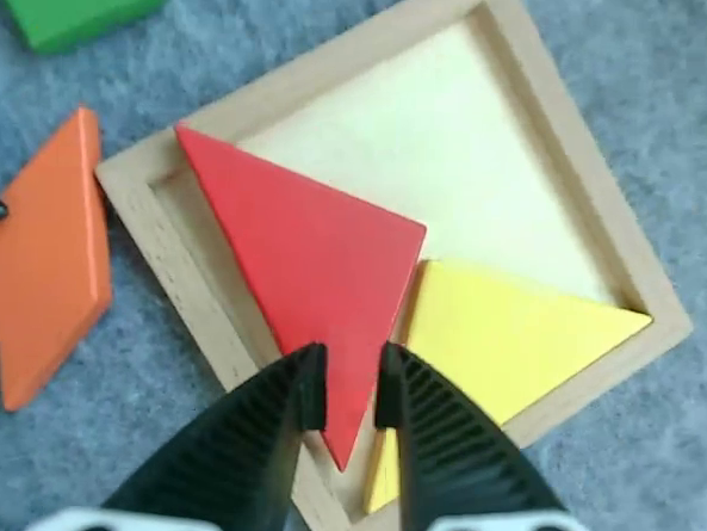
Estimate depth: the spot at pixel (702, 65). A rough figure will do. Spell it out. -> seventeen centimetres
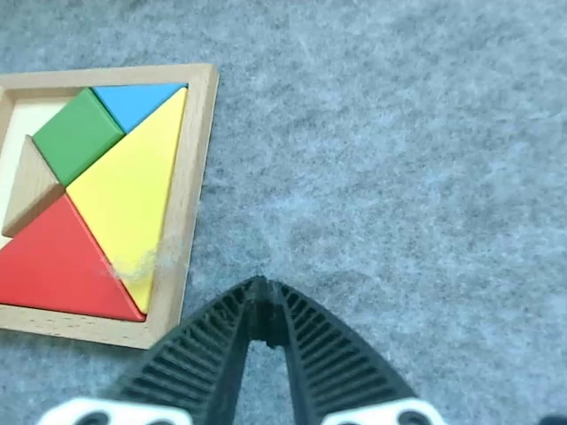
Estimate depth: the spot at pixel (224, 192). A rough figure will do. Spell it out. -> seventeen centimetres
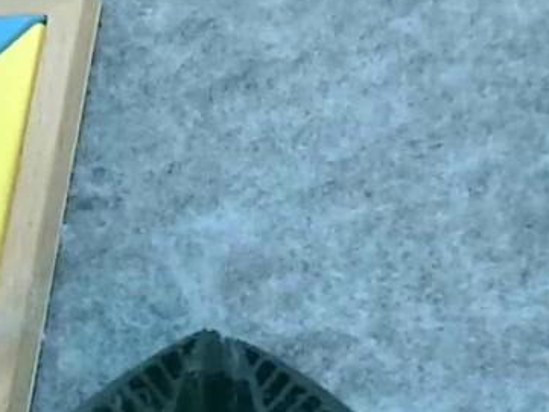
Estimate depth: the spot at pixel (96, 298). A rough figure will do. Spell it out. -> sixteen centimetres
